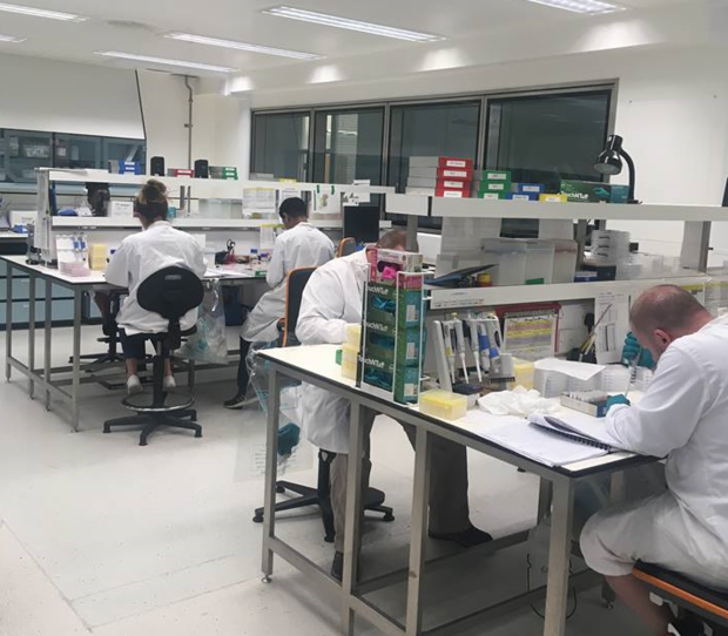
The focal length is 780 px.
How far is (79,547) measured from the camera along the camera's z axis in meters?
2.73

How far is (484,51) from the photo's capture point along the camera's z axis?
566 centimetres

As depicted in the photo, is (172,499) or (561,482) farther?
(172,499)

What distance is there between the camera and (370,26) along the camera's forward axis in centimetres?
549

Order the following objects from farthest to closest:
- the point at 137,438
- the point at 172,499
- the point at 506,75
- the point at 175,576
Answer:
the point at 506,75
the point at 137,438
the point at 172,499
the point at 175,576

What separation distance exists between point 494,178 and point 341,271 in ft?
2.48

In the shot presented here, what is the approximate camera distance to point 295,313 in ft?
11.2

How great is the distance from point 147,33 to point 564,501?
5.53m

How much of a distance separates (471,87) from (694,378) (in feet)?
15.7

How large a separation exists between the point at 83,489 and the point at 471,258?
191cm

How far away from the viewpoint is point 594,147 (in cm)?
549

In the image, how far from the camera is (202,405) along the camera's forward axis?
14.8 feet

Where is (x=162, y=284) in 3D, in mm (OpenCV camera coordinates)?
(-967, -161, 3756)

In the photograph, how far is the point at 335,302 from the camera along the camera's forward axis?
9.41 ft

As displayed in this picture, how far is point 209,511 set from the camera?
3092mm

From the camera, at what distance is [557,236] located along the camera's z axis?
2.72m

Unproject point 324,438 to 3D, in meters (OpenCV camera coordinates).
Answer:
(-0.12, 0.38, 2.47)

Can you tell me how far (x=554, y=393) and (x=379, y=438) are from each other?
1.77 metres

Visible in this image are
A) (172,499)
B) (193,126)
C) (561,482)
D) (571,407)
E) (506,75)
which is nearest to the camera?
(561,482)

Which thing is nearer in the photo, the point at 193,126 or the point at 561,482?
the point at 561,482

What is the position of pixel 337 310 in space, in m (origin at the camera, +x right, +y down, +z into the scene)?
(-0.10, -0.03, 2.88)

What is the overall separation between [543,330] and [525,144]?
3.78 metres

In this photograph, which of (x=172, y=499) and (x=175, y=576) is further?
(x=172, y=499)
